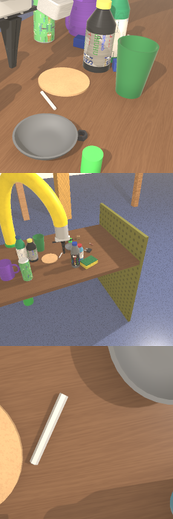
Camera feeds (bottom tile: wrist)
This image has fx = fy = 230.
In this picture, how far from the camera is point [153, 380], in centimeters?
approx. 16.2 cm

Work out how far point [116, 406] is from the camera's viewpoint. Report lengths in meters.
approx. 0.170 m

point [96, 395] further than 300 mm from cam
no

